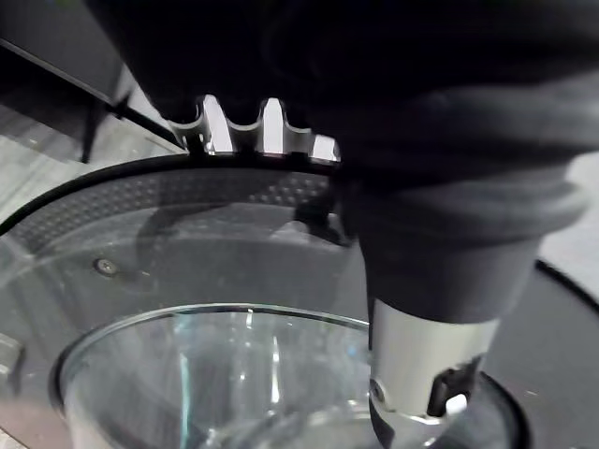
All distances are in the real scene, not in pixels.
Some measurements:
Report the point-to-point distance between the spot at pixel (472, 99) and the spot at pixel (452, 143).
About 0.3 inches
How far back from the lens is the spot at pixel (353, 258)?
About 5.0 inches
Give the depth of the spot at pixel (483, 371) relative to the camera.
About 7.7 inches
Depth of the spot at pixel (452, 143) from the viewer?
About 1.9 inches
